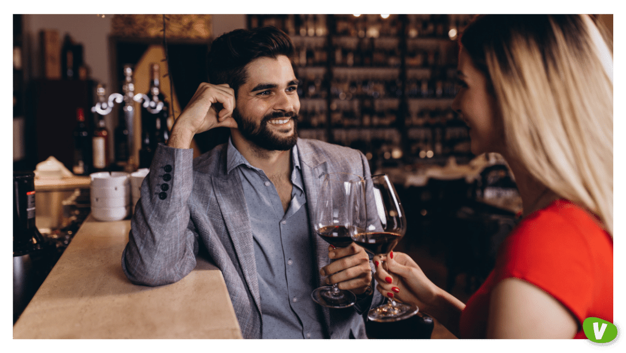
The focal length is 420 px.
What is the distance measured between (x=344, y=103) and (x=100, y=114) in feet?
12.6

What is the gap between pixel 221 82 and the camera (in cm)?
155

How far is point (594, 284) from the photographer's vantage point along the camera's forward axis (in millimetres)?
730

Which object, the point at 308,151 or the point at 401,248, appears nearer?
the point at 308,151

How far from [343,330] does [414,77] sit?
4.97m

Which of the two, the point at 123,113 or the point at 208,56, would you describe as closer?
the point at 208,56

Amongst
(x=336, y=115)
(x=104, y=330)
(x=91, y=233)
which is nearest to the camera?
(x=104, y=330)

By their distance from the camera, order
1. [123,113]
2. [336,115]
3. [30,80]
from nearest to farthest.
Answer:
1. [123,113]
2. [30,80]
3. [336,115]

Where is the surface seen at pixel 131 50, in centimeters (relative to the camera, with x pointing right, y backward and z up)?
(-184, -429, 127)

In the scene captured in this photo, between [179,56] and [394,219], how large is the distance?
46.4 inches

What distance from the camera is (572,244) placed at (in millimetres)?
715

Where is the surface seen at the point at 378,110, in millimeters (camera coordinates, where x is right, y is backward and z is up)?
(891, -5781, 907)

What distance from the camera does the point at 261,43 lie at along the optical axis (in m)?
1.43

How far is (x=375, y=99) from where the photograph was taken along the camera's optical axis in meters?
5.68

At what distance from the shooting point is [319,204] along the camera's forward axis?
105 centimetres

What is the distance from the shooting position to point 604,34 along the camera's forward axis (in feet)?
2.93

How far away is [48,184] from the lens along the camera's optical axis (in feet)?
6.13

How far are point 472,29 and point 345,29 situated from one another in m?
4.85

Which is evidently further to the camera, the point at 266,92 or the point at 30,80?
the point at 30,80

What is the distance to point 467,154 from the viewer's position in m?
5.64

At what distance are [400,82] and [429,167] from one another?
155 cm

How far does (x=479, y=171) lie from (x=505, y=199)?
82cm

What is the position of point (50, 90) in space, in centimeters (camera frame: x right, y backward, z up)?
(-235, -378, 77)
